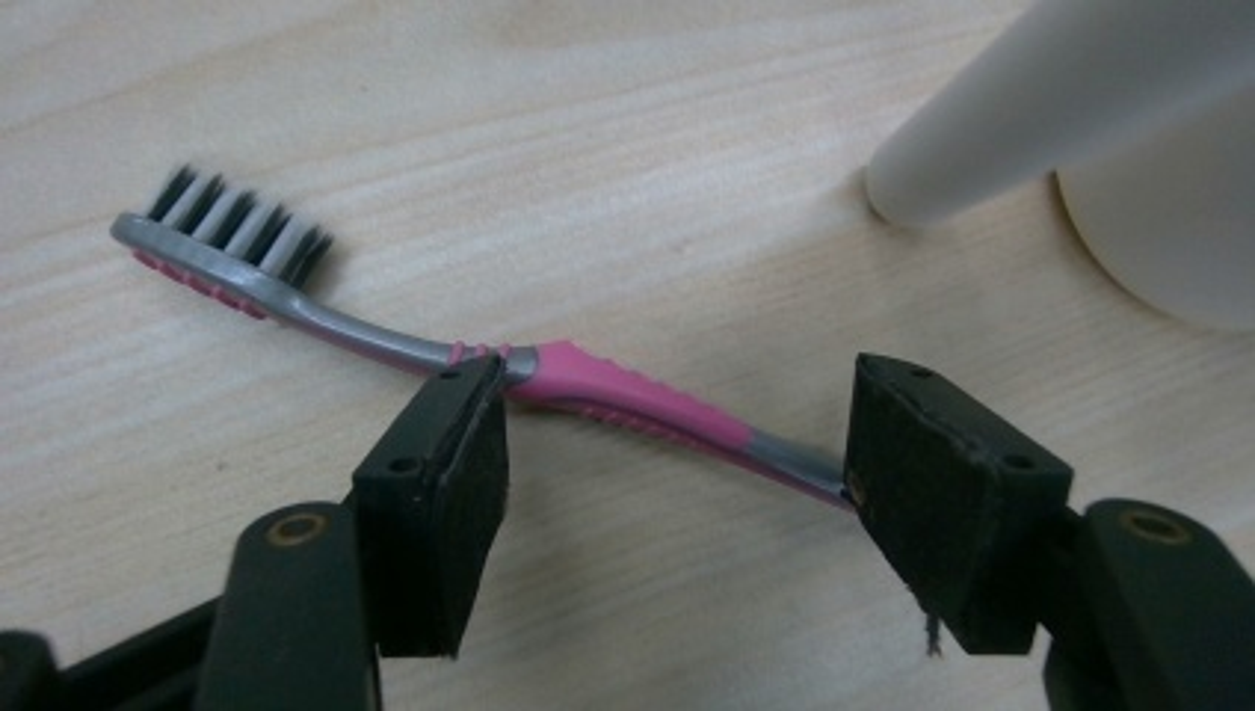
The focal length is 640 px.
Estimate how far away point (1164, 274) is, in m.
0.116
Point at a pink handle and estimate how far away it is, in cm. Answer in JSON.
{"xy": [581, 383], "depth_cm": 11.0}
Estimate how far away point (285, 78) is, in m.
0.115
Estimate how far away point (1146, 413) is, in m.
0.129
